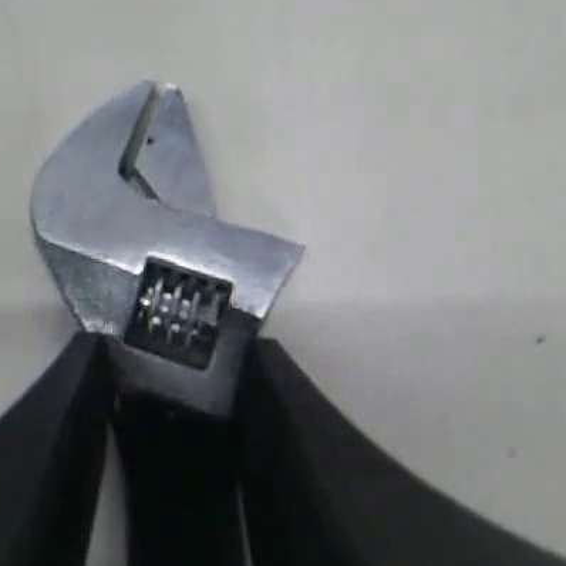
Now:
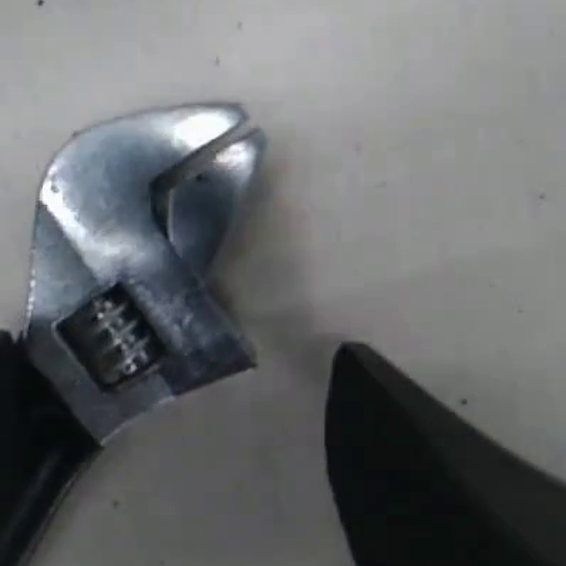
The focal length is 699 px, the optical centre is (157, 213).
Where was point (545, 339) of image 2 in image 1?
out of view
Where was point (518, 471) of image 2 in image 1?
on the gripper
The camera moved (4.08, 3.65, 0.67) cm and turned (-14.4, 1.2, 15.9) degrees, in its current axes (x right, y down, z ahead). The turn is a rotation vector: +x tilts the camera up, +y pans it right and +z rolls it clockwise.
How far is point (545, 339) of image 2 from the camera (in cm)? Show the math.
Match in image 1: out of view, so can't triangulate
Estimated depth ≈ 12.9 cm
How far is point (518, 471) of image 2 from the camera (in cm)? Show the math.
Match in image 1: it moves with the camera, so can't triangulate
Estimated depth ≈ 7.8 cm
